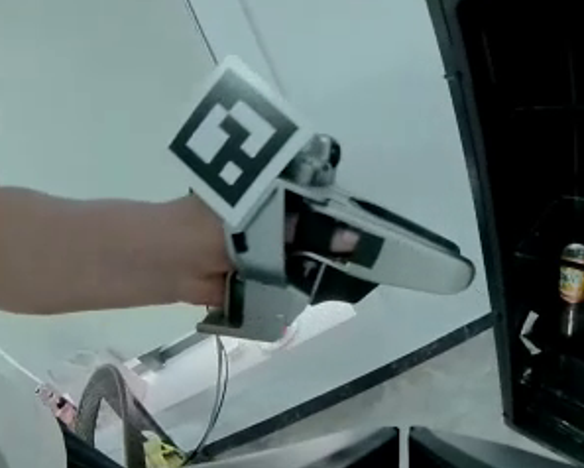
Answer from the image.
Figure out the depth difference between the surface at (144,396) and the closer surface at (148,168)
Answer in a sentence. The range offset of the surface at (144,396) beyond the surface at (148,168) is 9.1 inches.
Which would the camera see as farther away: the surface at (465,315) or the surface at (174,282)? Answer in a sentence. Of the surface at (465,315) and the surface at (174,282), the more distant from the viewpoint is the surface at (465,315).
From this vantage point, how far off is the surface at (439,390)? Answer in a sentence. The camera sees the surface at (439,390) at a depth of 33.0 inches.
